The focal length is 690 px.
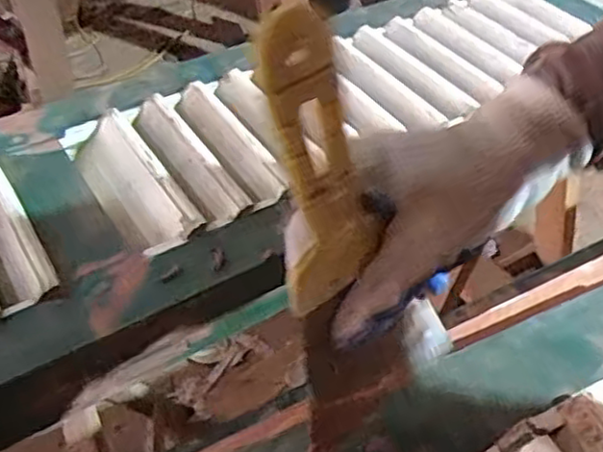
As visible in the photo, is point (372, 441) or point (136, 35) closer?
point (372, 441)

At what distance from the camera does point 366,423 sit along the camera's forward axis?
1.132ft

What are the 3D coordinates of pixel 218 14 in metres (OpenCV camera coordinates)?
(-0.254, -0.651, 2.176)

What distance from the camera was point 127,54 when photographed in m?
2.046

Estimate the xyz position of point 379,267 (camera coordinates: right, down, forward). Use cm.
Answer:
(3.4, 1.8, 30.3)

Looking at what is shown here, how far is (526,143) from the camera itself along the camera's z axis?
30.6cm

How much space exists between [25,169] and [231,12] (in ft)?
5.673

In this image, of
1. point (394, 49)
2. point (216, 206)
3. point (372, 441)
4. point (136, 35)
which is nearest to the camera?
point (372, 441)

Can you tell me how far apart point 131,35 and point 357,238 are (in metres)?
1.868

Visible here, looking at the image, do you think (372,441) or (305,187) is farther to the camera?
(372,441)

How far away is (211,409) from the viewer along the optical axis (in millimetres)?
1252

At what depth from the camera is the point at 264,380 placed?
1292 mm

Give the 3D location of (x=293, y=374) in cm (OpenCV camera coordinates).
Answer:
(-1.4, 28.1, 130.0)

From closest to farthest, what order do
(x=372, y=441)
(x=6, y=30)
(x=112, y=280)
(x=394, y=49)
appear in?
(x=372, y=441) → (x=112, y=280) → (x=394, y=49) → (x=6, y=30)

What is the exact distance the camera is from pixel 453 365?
1.221ft

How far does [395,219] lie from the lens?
0.301 meters

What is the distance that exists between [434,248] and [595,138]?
0.318 feet

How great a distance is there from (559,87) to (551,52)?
0.073 feet

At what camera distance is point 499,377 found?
1.211 ft

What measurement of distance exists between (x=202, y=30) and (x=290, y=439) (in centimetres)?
194.4

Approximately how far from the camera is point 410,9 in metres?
0.764

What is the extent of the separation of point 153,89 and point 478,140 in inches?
16.64
